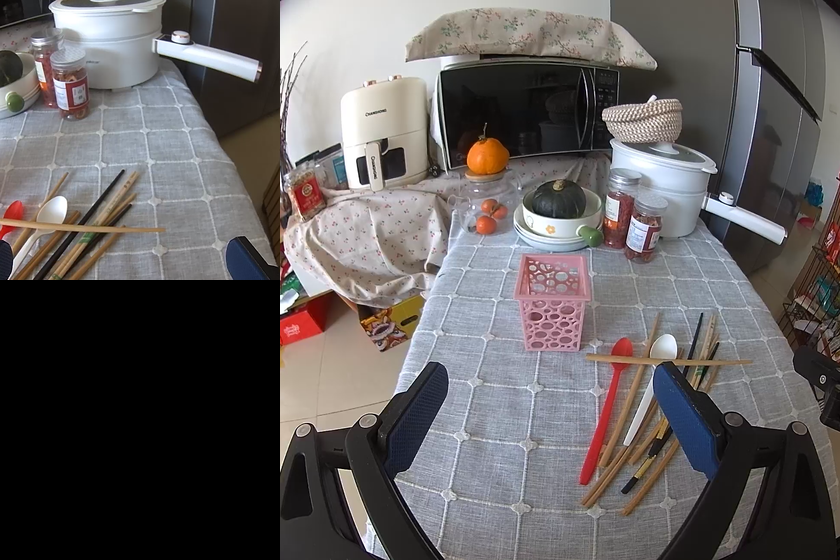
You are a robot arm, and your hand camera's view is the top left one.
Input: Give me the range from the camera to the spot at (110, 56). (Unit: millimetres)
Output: 447 millimetres from the camera.
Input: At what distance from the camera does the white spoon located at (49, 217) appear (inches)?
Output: Roughly 11.1 inches.
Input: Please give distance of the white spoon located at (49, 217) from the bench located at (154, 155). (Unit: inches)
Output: About 7.2 inches, straight-line.
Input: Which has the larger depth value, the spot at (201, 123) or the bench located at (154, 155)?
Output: The spot at (201, 123) is farther.
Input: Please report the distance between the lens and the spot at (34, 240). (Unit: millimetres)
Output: Depth: 264 millimetres.
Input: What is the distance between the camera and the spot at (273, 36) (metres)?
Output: Looks like 0.704 metres.
